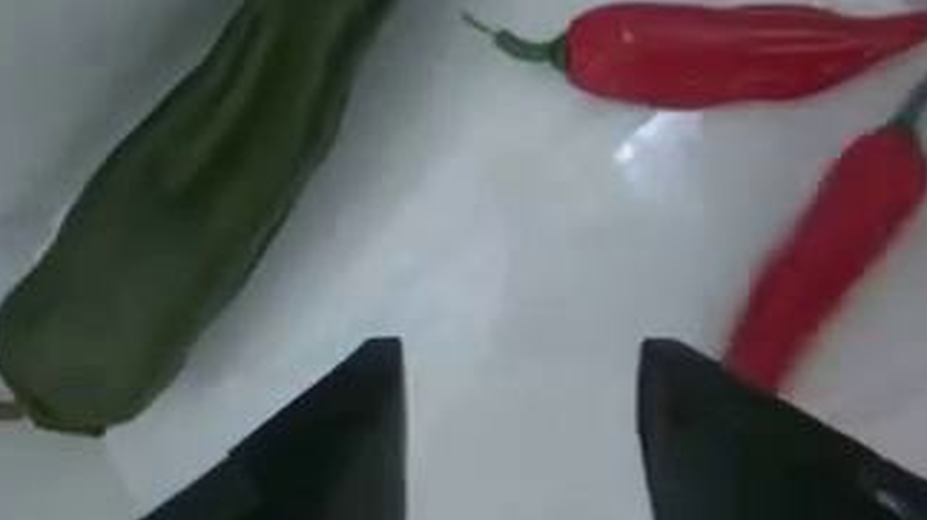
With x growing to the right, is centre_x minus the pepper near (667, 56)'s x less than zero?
yes

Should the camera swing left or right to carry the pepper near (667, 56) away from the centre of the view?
left

